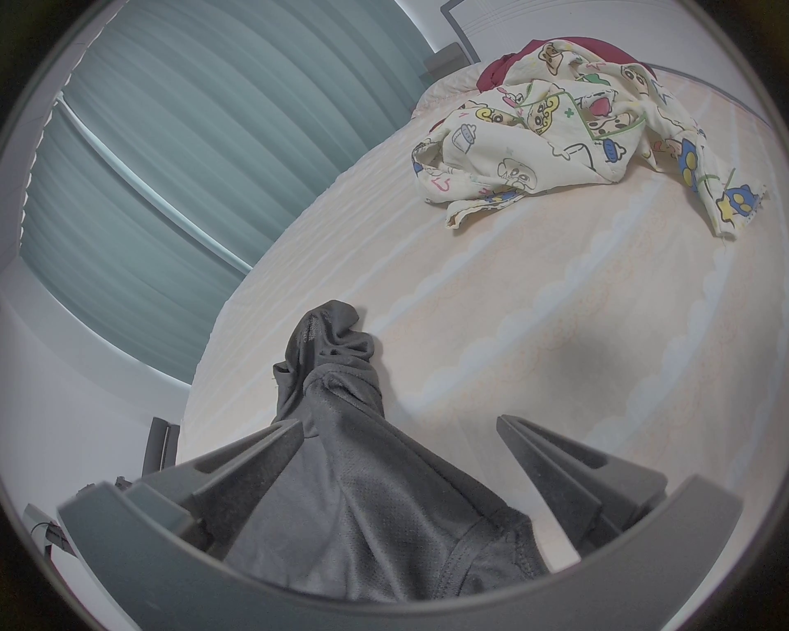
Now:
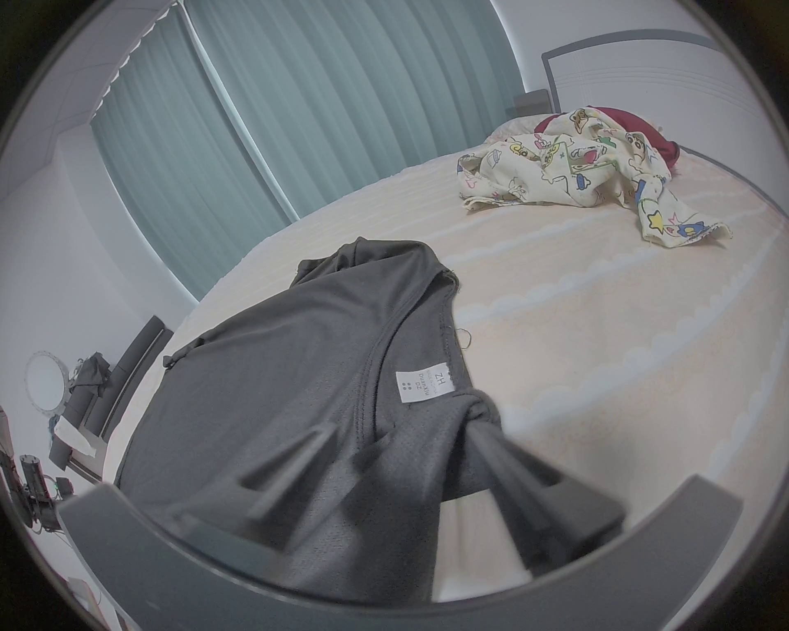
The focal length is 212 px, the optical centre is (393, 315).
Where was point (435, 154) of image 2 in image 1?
[365, 149]
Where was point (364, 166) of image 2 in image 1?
[296, 188]
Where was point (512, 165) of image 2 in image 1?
[499, 142]
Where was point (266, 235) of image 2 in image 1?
[226, 296]
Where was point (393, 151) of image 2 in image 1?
[320, 162]
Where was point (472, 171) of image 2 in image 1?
[434, 164]
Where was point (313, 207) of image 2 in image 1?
[261, 250]
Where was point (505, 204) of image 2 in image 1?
[504, 203]
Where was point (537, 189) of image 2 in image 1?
[549, 172]
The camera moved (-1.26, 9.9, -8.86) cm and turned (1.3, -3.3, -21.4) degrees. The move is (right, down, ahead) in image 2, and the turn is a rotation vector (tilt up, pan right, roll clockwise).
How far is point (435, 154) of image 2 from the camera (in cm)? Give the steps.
In image 1: (365, 149)
Lens distortion: too large to triangulate
Depth by eye ≈ 115.4 cm
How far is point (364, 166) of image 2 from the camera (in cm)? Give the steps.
In image 1: (296, 188)
Lens distortion: too large to triangulate
Depth by eye ≈ 119.4 cm
